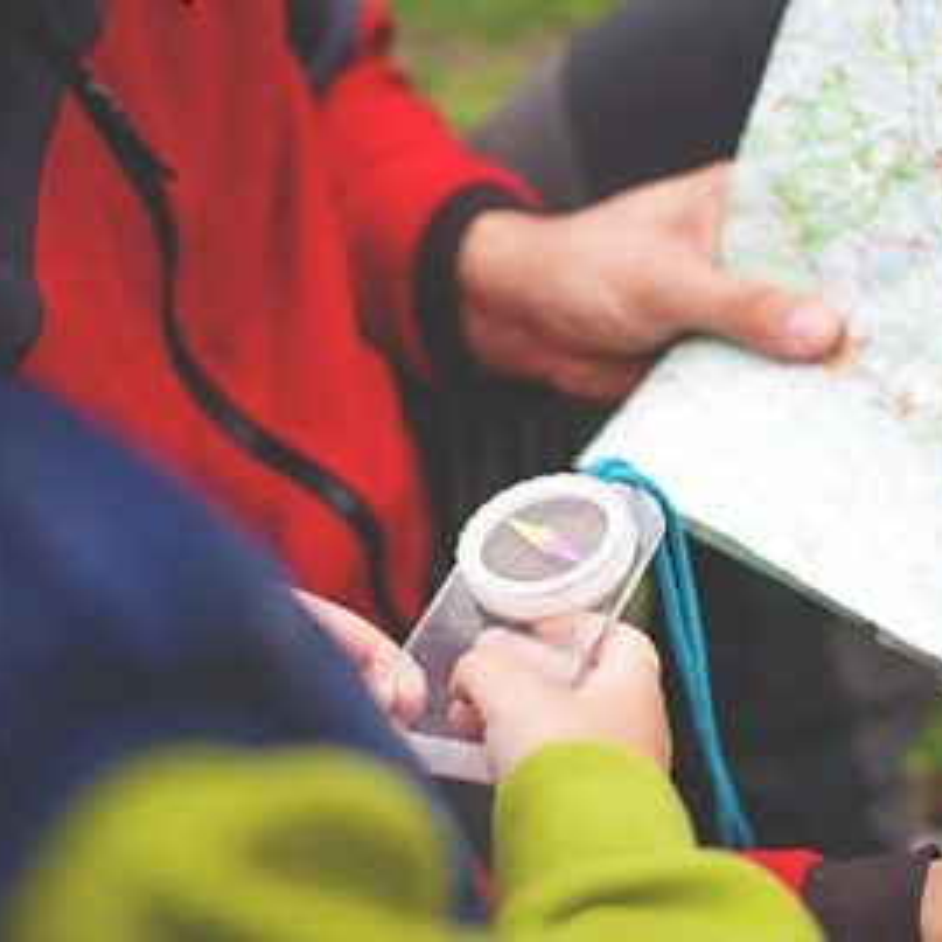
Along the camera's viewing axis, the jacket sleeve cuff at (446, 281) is 110 centimetres out.
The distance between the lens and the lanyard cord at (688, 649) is 93 centimetres.
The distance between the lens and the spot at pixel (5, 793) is 60 centimetres.
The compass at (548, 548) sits 88 centimetres from the camera.
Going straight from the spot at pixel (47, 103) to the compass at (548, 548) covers 23 centimetres.
